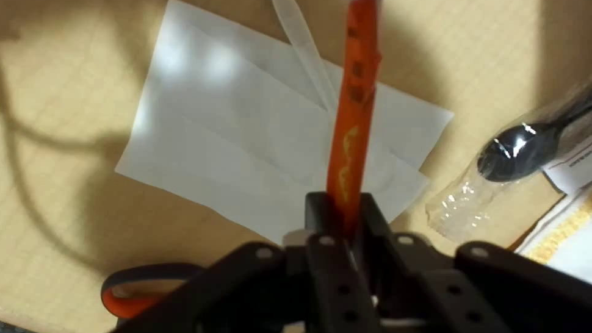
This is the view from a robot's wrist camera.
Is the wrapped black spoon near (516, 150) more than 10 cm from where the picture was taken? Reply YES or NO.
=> YES.
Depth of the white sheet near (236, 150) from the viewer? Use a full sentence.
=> The white sheet near (236, 150) is at a depth of 25.6 cm.
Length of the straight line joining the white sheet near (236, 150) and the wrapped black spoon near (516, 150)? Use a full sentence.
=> A string stretched from the white sheet near (236, 150) to the wrapped black spoon near (516, 150) would measure 16.7 cm.
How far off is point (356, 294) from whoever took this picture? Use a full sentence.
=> The distance from the camera to point (356, 294) is 9.7 cm.
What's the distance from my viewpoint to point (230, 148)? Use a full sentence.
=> Point (230, 148) is at a depth of 25.4 cm.
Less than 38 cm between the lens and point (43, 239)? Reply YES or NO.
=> YES.
